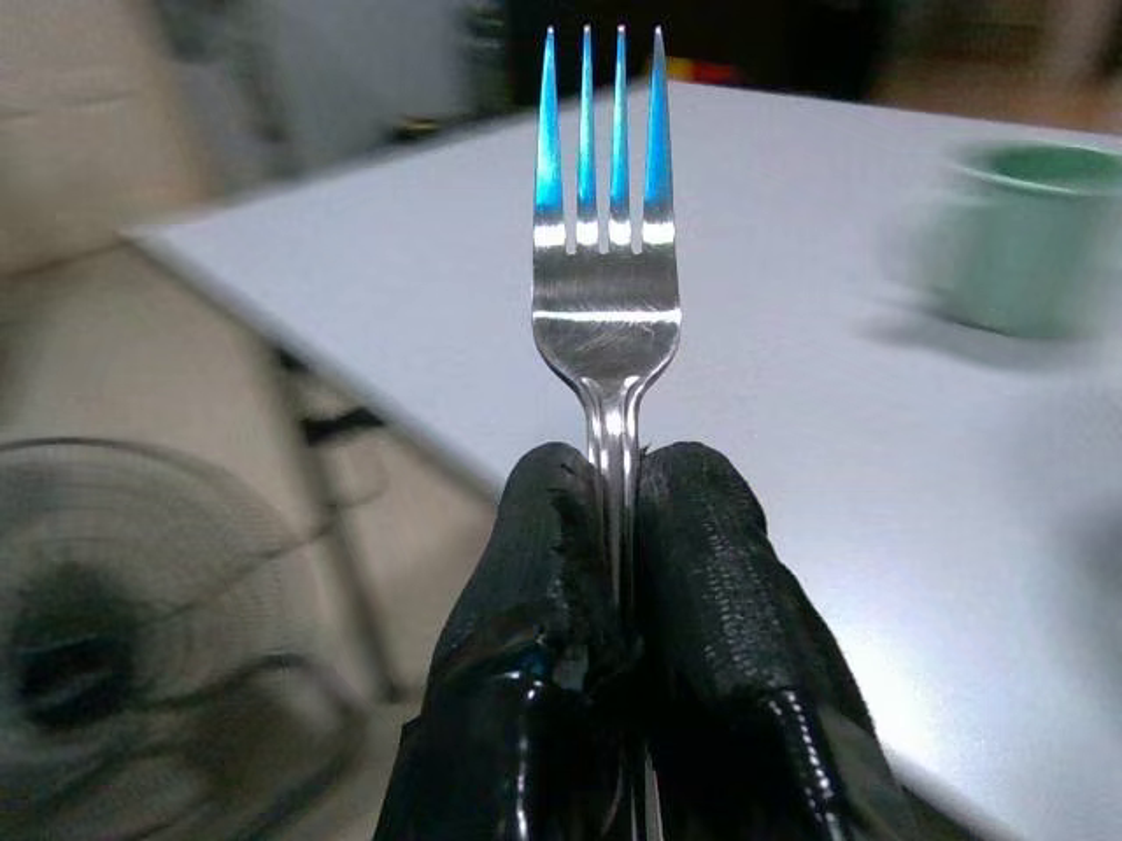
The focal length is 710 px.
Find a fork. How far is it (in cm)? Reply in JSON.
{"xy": [605, 296], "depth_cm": 11.9}
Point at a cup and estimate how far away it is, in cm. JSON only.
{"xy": [1019, 253], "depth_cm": 34.6}
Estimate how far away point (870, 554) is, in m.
0.267
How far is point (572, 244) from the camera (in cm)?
12.5
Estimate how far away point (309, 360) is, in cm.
41.1
